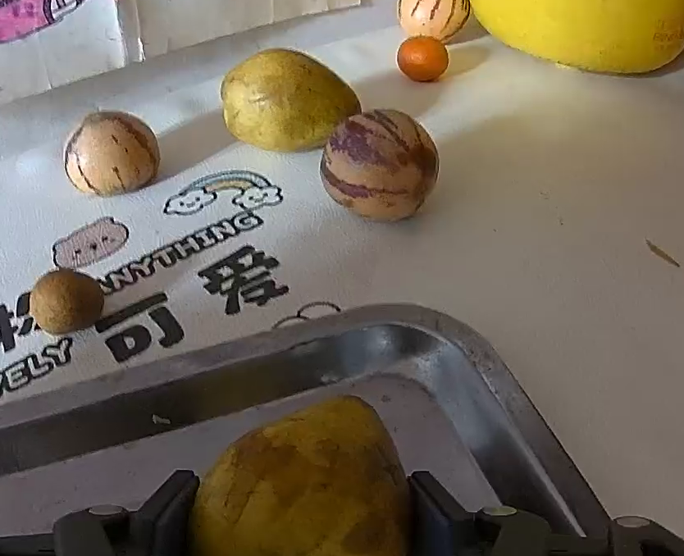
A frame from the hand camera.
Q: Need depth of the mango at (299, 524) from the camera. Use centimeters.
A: 10.3 centimeters
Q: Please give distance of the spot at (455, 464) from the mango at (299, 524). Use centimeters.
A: 9.2 centimeters
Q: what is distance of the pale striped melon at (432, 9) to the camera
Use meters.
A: 0.411 meters
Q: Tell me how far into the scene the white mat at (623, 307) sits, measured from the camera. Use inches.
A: 9.1 inches
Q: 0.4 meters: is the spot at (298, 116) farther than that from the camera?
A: no
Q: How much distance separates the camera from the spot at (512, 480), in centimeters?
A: 17.1 centimeters
